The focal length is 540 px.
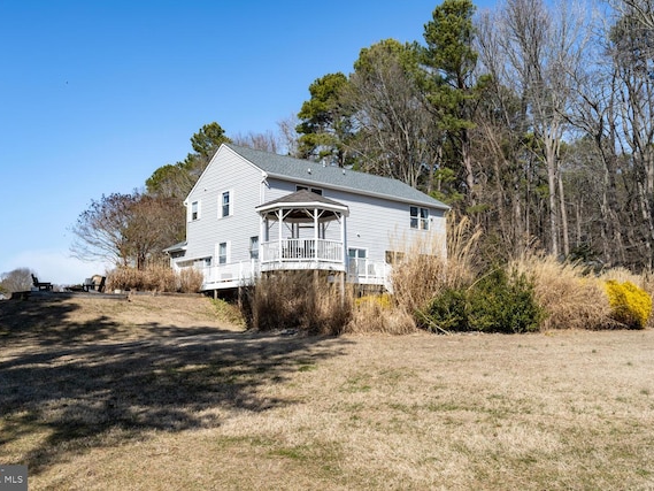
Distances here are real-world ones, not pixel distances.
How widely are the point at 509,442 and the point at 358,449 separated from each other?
3.91 feet

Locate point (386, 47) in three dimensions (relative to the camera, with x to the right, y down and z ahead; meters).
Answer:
(3.94, -13.05, 35.40)

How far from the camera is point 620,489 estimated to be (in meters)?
3.31

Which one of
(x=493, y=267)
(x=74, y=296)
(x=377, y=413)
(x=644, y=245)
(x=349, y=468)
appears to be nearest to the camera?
(x=349, y=468)

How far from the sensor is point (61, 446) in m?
4.14

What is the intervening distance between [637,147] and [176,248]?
22493mm

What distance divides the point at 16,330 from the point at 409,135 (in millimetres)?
26973

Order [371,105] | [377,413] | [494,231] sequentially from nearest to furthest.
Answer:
[377,413] → [494,231] → [371,105]

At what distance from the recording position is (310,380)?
21.2ft

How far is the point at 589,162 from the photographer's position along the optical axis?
33.0m

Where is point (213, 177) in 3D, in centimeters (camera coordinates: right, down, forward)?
(-550, -328, 2575)

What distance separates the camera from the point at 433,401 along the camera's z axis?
5.43 meters

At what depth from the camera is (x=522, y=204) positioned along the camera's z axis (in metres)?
33.4

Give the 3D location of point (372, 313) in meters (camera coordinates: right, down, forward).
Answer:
(0.92, 1.37, 10.80)

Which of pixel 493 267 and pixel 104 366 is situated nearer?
pixel 104 366

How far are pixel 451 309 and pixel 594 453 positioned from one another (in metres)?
7.03

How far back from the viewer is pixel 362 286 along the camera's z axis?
14852 millimetres

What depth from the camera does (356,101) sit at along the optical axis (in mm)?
35110

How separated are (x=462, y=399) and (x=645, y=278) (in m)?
12.7

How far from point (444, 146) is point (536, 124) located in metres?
7.51

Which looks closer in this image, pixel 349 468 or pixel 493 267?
pixel 349 468

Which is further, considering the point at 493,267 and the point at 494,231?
the point at 494,231

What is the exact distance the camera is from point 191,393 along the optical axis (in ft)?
19.1
